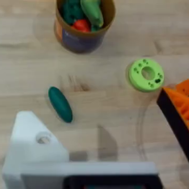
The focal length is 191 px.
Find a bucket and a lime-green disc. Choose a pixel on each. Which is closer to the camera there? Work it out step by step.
Bucket: at (84, 23), depth ≈ 44.3 cm
Lime-green disc: at (146, 74), depth ≈ 52.7 cm
Compare the depths: 44.3 < 52.7
Answer: bucket
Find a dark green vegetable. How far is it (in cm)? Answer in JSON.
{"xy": [60, 105], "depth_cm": 42.3}
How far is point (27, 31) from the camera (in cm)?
54.8
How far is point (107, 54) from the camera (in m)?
0.55
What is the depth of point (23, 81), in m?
0.48
